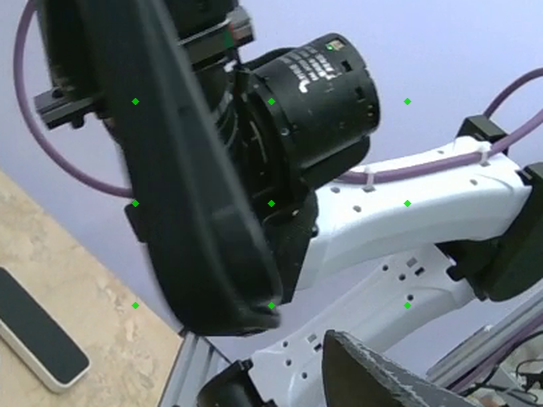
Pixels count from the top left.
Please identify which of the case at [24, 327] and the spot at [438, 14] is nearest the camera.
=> The case at [24, 327] is nearer.
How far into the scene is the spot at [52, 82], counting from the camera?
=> That's 17.7 cm.
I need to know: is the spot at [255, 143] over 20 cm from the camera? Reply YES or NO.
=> YES
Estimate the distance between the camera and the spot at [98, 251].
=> Approximately 80.2 cm.
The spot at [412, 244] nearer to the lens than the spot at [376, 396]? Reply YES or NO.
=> NO
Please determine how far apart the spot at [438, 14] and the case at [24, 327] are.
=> Roughly 60.0 cm.
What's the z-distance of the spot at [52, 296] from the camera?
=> That's 63.2 cm.
